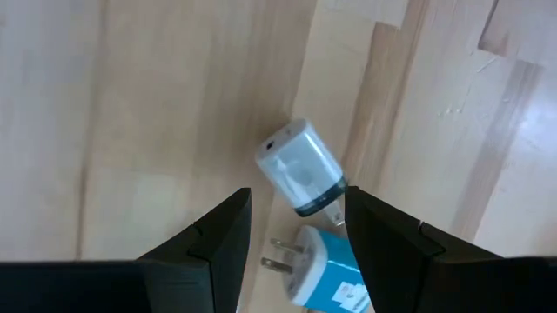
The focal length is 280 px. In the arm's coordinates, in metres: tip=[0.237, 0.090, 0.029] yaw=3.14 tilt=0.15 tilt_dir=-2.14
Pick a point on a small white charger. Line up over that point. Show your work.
Small white charger: at (298, 177)
Going straight down, the gripper lands at: (298, 187)
Offset right in the picture ≈ 0.000 m
Offset up in the picture ≈ 0.004 m
Picture right, in the arm's axes = (cos(yaw), sin(yaw)) = (cos(3.14), sin(3.14)) = (-1.000, 0.002)
Picture up, in the arm's axes = (-sin(yaw), cos(yaw)) = (-0.002, -1.000)
Move = offset right · picture right + offset up · picture up = 0.000 · (-1.000, 0.002) + 0.004 · (-0.002, -1.000) = (0.000, -0.004) m
Target = tip + move = (0.237, 0.090) + (0.000, -0.004) = (0.237, 0.086) m
Distance to move = √(0.000² + (-0.004)²) = 0.004 m
Lined up to begin with (within 0.02 m)? 0.004 < 0.02, so yes
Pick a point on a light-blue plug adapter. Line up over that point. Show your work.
Light-blue plug adapter: at (329, 265)
Going straight down, the gripper lands at: (298, 187)
Offset right in the picture ≈ 0.014 m
Offset up in the picture ≈ -0.037 m
Picture right, in the arm's axes = (cos(yaw), sin(yaw)) = (cos(3.14), sin(3.14)) = (-1.000, 0.002)
Picture up, in the arm's axes = (-sin(yaw), cos(yaw)) = (-0.002, -1.000)
Move = offset right · picture right + offset up · picture up = 0.014 · (-1.000, 0.002) + (-0.037) · (-0.002, -1.000) = (-0.014, 0.037) m
Target = tip + move = (0.237, 0.090) + (-0.014, 0.037) = (0.223, 0.127) m
Distance to move = √((-0.014)² + 0.037²) = 0.040 m
Lined up to begin with (within 0.02 m)? 0.040 ≥ 0.02, so no
